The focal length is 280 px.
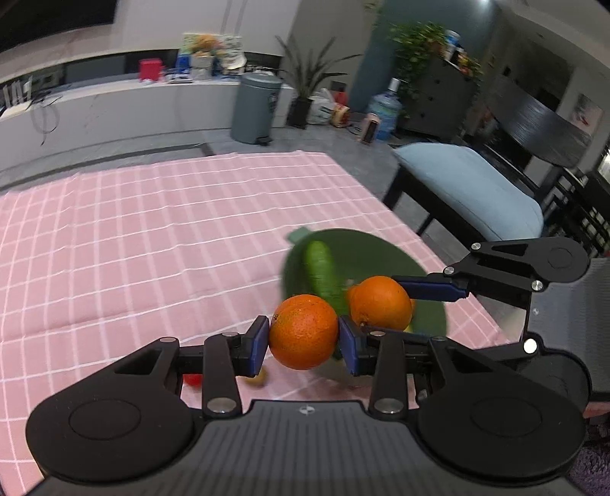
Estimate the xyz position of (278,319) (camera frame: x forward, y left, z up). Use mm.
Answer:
(147, 16, -36)

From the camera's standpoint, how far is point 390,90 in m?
2.194

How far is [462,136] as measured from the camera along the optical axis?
3.319 m

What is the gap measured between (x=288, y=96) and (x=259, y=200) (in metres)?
1.624

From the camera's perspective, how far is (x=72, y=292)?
0.846 ft

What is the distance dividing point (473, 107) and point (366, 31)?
2.118m

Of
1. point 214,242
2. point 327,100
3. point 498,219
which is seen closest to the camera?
point 214,242

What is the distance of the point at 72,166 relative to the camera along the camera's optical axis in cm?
106.4

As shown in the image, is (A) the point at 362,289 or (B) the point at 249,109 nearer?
(A) the point at 362,289

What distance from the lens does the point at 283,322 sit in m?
0.144

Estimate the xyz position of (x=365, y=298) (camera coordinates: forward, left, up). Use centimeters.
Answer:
(17.7, -3.6, -3.0)

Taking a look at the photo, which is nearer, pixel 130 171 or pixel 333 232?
pixel 333 232

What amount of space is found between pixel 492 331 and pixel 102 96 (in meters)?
1.894

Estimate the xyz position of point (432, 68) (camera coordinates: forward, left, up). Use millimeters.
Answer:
(2179, -1217, 1806)

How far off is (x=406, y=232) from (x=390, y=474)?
564 mm

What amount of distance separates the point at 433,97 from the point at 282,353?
10.402 ft

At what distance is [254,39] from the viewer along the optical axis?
1.568 m

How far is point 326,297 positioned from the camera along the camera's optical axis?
29.8 centimetres

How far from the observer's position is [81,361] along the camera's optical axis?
21.0 centimetres

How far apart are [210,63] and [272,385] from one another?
1.880m

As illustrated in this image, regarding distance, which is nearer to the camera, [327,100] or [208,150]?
[208,150]

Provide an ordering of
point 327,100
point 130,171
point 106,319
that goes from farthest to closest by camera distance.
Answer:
point 327,100, point 130,171, point 106,319

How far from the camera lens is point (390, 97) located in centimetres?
220.2
